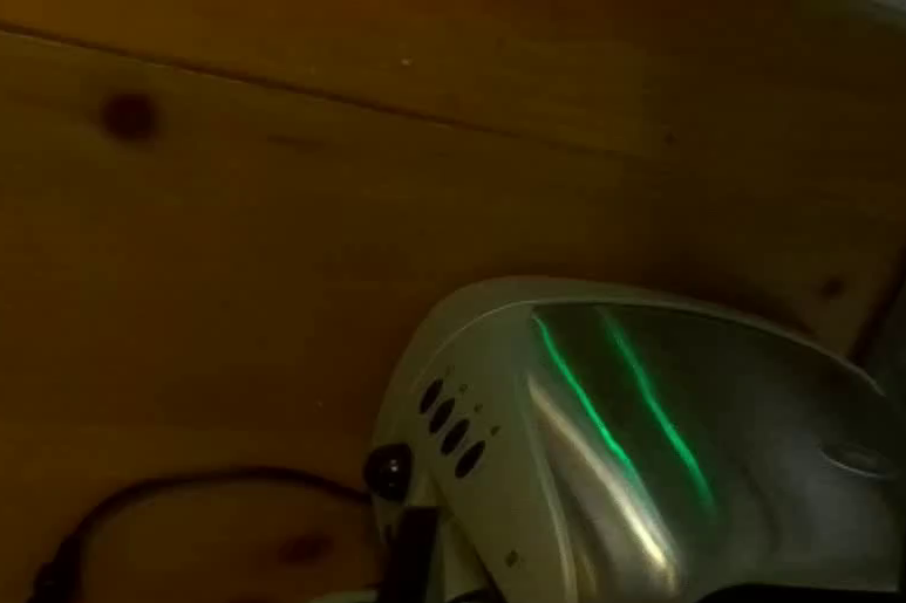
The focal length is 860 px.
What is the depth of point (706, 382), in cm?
35.3
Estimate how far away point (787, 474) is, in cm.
32.1
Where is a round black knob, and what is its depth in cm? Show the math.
Location: (388, 464)
Edges: (384, 499), (390, 443)
Size in the image = sqrt((390 - 384)^2 + (499 - 443)^2) = 56 px
Actual size: about 2.3 cm
Depth = focal length * actual size / size in the image = 860 * 2.3 / 56 = 35.3 cm
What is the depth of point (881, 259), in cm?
46.3
